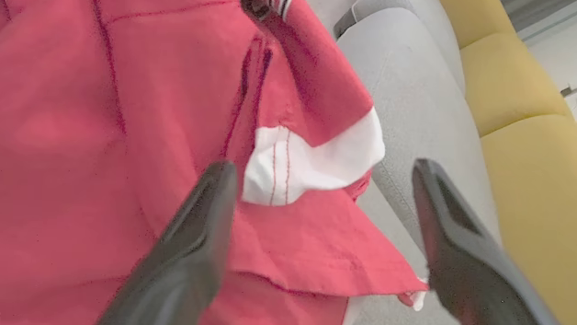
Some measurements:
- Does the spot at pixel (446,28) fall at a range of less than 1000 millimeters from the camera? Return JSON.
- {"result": false}
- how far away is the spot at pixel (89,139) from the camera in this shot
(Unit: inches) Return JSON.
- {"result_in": 5.6}
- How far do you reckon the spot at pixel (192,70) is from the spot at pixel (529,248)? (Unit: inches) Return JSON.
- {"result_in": 43.4}
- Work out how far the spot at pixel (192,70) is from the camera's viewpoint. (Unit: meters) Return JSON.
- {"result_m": 0.137}
